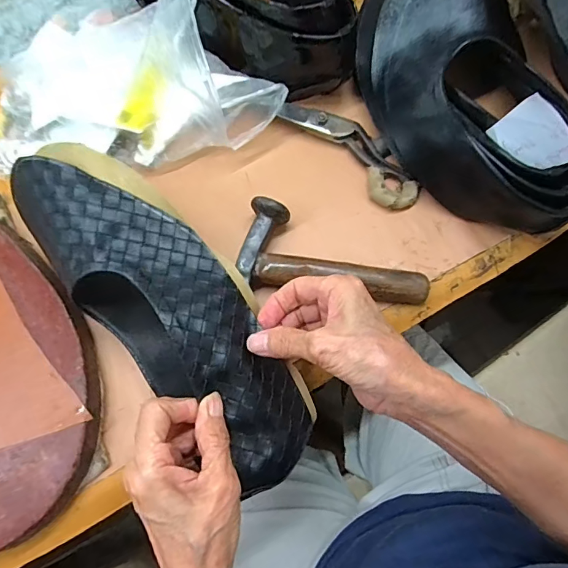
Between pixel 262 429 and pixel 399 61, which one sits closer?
pixel 262 429

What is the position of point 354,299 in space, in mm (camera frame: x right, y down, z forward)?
(45, 10, 264)

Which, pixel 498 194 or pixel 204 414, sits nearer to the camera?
pixel 204 414

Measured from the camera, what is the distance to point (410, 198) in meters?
0.366

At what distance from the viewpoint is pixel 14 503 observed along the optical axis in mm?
291

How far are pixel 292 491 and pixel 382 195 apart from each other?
32.5 cm

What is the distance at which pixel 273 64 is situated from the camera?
38.6 centimetres

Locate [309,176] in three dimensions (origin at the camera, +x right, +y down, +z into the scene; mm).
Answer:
(25, -95, 384)

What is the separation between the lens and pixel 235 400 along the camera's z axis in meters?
0.281

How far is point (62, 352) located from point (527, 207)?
1.170 feet

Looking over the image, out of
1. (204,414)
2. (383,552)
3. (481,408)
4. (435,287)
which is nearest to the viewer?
(481,408)

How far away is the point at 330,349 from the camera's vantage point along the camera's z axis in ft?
0.810

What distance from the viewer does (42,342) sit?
1.059ft

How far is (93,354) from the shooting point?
1.093 feet

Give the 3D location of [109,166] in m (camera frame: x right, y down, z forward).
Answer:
(-0.115, -0.078, 0.304)

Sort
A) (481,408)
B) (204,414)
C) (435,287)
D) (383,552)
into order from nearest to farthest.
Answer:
(481,408), (204,414), (383,552), (435,287)

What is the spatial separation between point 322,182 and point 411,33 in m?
0.141

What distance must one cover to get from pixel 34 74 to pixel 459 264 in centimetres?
39.6

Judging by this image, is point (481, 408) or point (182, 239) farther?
point (182, 239)

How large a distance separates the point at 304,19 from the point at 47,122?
232 millimetres

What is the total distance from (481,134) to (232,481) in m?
0.296

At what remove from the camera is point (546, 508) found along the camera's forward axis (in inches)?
9.52

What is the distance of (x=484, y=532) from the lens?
30.4cm
